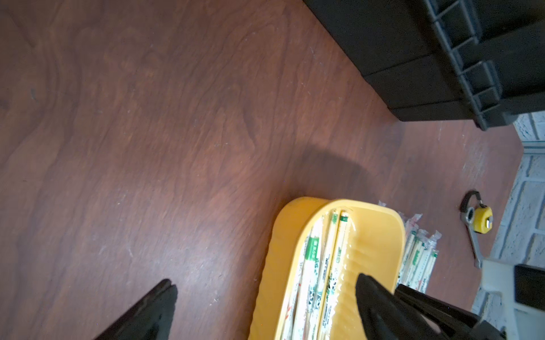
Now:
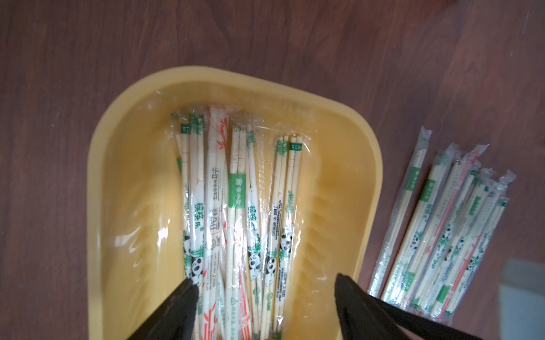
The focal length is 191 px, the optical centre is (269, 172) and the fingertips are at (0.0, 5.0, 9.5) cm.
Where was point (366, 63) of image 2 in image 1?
[343, 158]
